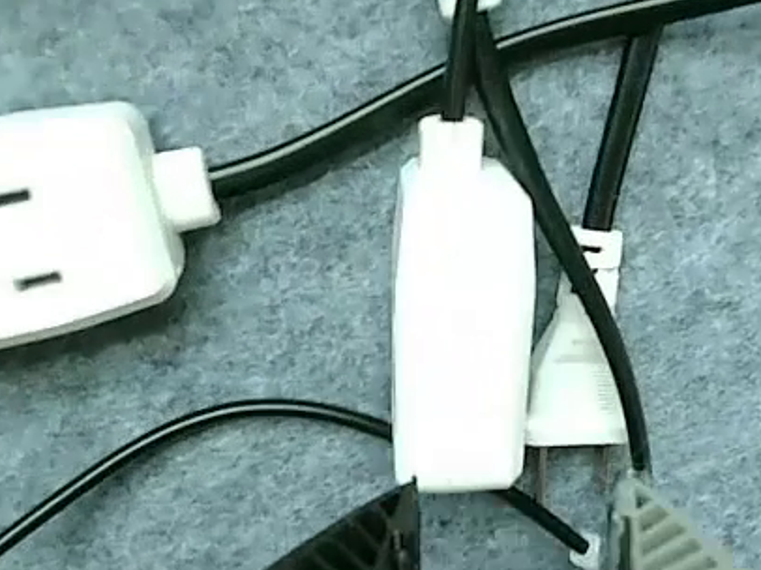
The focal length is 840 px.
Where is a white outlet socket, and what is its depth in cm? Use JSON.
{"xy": [2, 229], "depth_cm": 11.6}
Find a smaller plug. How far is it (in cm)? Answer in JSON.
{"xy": [581, 360], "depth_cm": 15.1}
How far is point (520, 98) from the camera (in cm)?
13.8
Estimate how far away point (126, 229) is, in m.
0.121
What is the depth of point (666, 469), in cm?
17.7
